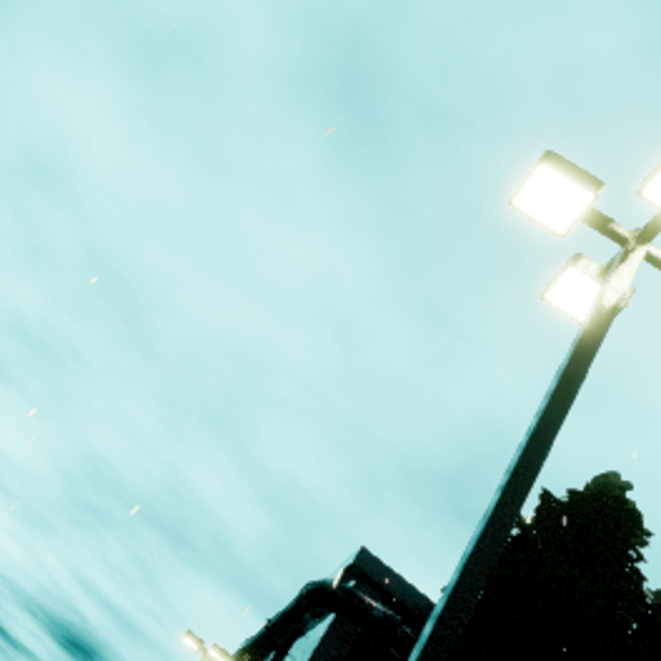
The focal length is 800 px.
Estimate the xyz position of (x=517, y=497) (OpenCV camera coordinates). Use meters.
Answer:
(1.32, 1.16, 6.38)

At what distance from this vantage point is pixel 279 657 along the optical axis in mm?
37428

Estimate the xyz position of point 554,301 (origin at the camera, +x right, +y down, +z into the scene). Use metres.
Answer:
(2.38, -0.40, 9.25)

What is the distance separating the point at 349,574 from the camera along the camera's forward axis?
3013 cm

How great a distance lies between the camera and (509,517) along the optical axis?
628 centimetres

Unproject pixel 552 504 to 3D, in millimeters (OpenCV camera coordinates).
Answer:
(4678, 3612, 19089)

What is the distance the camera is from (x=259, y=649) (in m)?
36.1

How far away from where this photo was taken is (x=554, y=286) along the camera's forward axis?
358 inches

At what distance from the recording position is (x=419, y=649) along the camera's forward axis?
562cm

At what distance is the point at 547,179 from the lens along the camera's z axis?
8202 millimetres

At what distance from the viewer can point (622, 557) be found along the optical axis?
725 inches

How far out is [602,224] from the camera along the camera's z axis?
8.30 m
